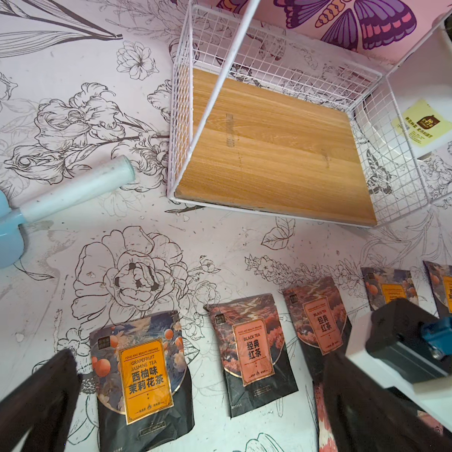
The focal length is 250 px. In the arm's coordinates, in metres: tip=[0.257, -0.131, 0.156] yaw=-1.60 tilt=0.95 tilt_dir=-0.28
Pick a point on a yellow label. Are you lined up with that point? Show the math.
Yellow label: at (147, 388)
Spot straight below the gripper: (149, 355)
Offset right in the image ≈ 0.001 m
Offset up in the image ≈ -0.023 m
Image right, in the arm's axes = (cos(yaw), sin(yaw)) = (cos(-1.60), sin(-1.60)) = (-0.029, -1.000)
Image up, in the arm's axes = (-sin(yaw), cos(yaw)) = (1.000, -0.029)
Move = offset right × image right + offset up × image up = 0.001 × (-0.029, -1.000) + (-0.023) × (1.000, -0.029) = (-0.023, 0.000) m
Goal = tip + move = (0.257, -0.131) + (-0.023, 0.000) = (0.234, -0.131) m
Length of the move = √((-0.023)² + 0.000²) = 0.023 m
Lined up (within 0.02 m)? 0.023 ≥ 0.02, so no
